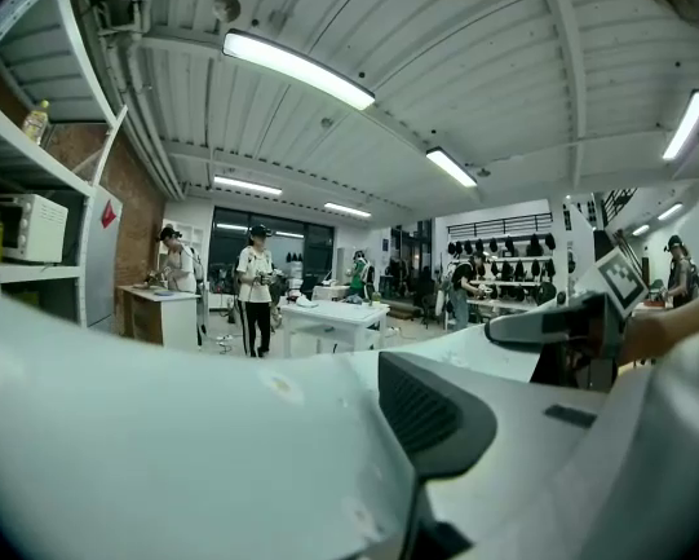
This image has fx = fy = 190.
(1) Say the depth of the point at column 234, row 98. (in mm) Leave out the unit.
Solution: 1413
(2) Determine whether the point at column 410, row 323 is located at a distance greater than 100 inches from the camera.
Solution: Yes.
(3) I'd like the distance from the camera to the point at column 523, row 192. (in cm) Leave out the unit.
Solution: 283.4
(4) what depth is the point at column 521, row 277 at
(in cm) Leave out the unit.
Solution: 264.1
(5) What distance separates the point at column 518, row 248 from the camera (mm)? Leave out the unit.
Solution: 2733
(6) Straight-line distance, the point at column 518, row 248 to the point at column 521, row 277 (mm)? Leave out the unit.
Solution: 517
